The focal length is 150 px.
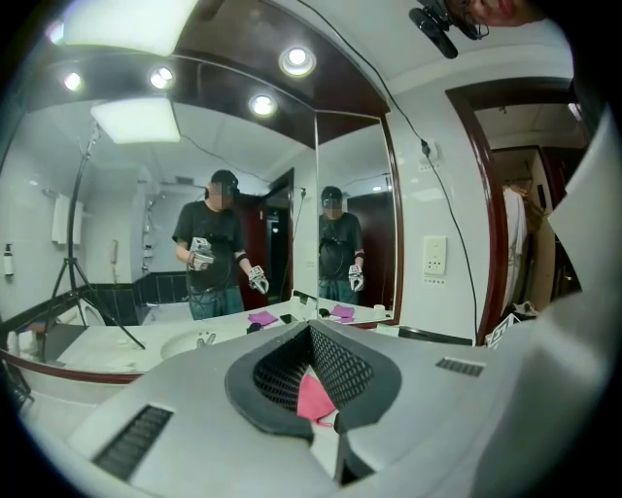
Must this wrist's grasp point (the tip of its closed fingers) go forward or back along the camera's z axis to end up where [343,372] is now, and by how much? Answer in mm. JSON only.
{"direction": "back", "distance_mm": 44}

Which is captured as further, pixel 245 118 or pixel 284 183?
pixel 284 183

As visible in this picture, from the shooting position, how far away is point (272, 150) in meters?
1.20

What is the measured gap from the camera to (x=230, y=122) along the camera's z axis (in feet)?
2.64

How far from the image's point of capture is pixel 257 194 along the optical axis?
5.823 feet

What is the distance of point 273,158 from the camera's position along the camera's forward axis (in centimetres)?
131.4

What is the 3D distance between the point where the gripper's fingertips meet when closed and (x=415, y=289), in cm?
64.0

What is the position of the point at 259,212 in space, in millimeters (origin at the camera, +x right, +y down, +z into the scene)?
(-637, -431, 1824)

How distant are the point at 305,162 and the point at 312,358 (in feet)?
4.11

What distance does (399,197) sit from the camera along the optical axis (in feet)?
1.90

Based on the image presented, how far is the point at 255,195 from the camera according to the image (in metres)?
1.76

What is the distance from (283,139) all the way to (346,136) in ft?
1.82

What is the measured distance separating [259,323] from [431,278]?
0.88 meters

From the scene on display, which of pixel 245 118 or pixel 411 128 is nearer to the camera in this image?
pixel 411 128

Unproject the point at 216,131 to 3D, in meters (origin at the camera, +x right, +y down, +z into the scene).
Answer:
(-0.730, -0.907, 0.874)

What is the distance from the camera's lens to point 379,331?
20.82 inches

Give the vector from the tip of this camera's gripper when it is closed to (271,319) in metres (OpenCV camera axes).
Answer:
(-0.237, 0.411, 0.738)

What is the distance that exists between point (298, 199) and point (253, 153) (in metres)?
0.68

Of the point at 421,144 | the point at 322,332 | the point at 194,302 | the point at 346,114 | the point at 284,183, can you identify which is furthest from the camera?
the point at 284,183

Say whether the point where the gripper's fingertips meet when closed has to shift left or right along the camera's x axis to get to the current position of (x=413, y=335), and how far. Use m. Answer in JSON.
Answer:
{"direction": "right", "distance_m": 0.467}

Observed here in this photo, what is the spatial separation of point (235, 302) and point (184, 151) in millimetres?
1486

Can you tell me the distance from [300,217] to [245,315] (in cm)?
82.7

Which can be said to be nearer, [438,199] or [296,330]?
[296,330]

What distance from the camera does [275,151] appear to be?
121.6 centimetres

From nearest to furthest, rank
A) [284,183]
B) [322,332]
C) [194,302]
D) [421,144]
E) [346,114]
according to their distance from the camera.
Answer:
1. [322,332]
2. [421,144]
3. [346,114]
4. [194,302]
5. [284,183]

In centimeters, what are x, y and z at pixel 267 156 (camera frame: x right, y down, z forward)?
(-39.4, -87.7, 127.8)

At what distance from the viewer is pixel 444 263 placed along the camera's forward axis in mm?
443
